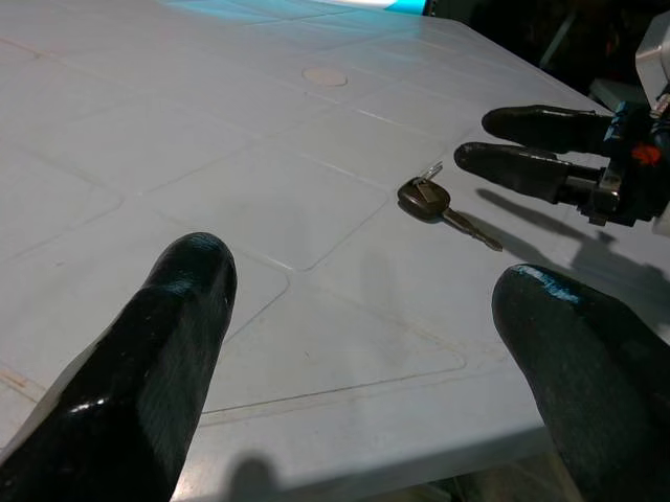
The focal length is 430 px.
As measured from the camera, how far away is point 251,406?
0.17m

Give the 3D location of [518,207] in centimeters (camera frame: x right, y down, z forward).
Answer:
(13.4, -3.6, 31.5)

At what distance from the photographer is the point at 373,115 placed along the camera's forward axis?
0.40 meters

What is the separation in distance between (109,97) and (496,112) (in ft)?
0.97

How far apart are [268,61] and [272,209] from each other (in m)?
0.27

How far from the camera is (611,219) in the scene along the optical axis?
0.724 feet

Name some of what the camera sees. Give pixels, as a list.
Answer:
- small ring (433,170)

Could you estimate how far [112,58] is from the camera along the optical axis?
0.39 m

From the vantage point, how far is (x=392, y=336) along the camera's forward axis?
0.20m

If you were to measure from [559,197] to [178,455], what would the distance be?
0.760 ft

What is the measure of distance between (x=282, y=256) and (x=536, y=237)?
0.18 metres

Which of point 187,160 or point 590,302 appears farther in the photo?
point 187,160

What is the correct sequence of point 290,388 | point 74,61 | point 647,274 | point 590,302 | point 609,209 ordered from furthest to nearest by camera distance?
point 74,61
point 647,274
point 609,209
point 290,388
point 590,302

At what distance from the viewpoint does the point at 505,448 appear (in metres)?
0.18

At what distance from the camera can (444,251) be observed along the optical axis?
0.855 feet

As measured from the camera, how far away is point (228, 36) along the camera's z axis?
49.5 cm

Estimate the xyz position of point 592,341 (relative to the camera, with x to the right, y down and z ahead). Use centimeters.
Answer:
(4.2, 1.4, 7.0)

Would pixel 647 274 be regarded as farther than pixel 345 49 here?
No
